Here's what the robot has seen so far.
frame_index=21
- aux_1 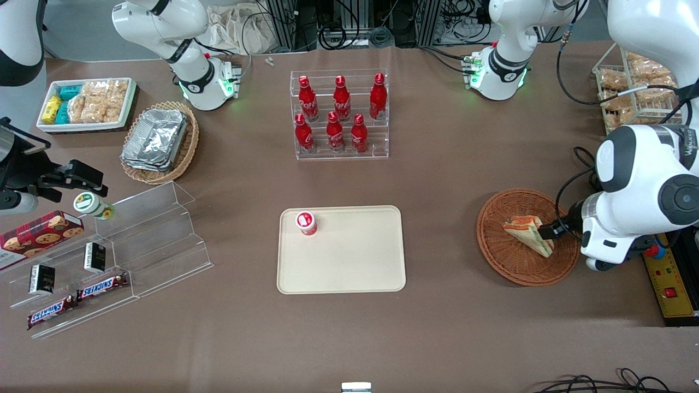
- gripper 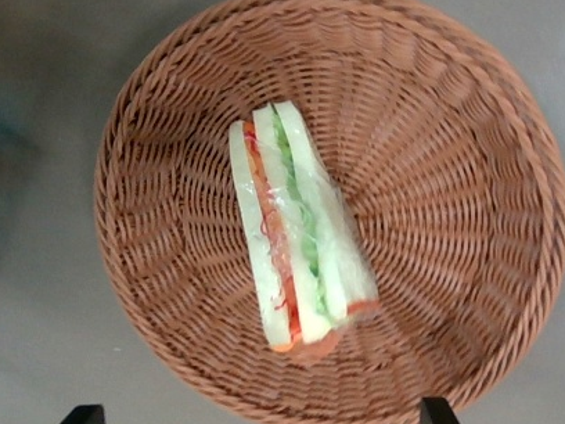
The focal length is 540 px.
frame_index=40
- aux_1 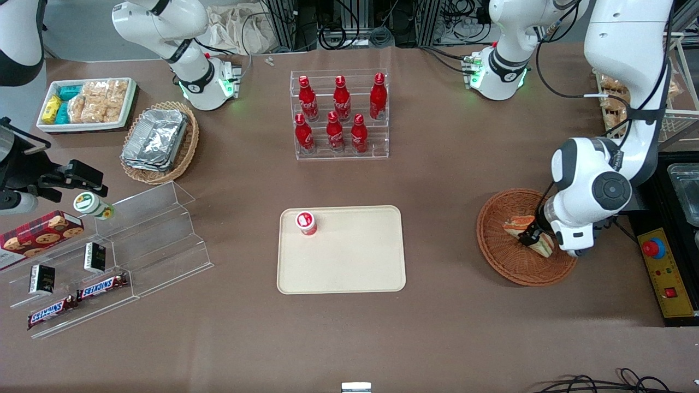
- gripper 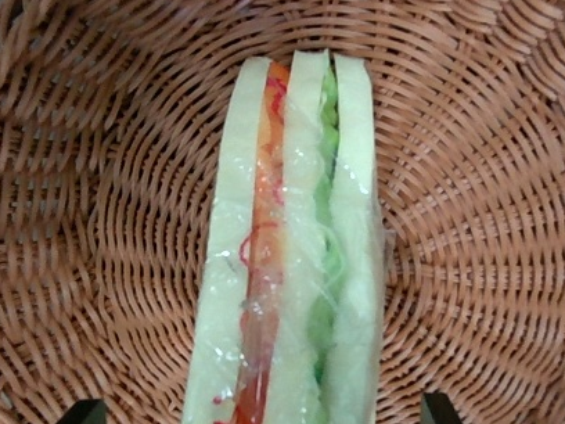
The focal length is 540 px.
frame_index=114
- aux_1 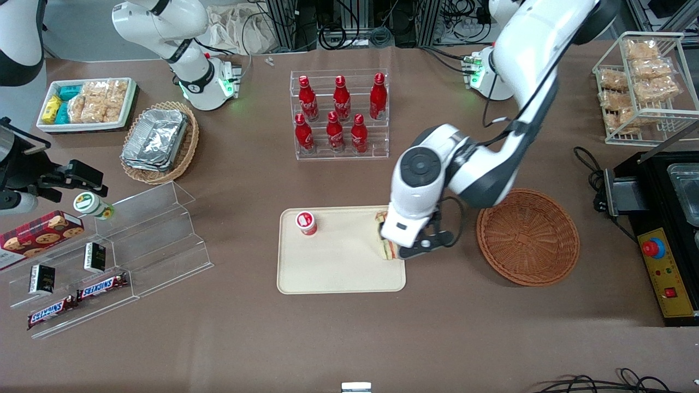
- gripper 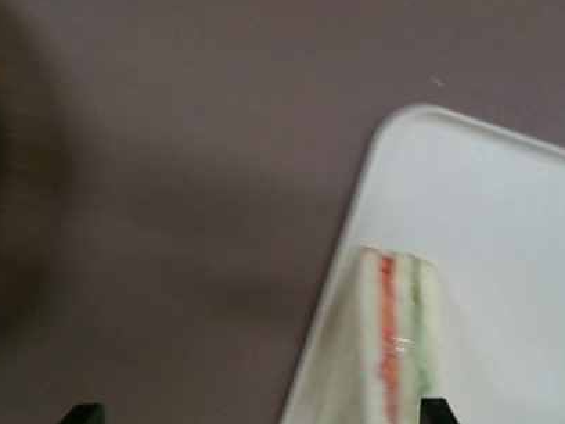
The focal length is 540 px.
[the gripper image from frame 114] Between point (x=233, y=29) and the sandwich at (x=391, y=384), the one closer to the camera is the sandwich at (x=391, y=384).
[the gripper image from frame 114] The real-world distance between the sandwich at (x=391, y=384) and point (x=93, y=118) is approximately 0.247 meters.
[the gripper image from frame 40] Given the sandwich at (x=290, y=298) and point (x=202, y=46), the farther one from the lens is point (x=202, y=46).
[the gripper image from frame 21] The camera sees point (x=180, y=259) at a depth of 0.402 meters.
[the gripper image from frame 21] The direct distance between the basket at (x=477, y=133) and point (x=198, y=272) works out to 0.221 meters.
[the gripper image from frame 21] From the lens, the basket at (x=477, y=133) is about 0.327 meters away.
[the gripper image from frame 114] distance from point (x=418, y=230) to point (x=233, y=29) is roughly 0.172 meters
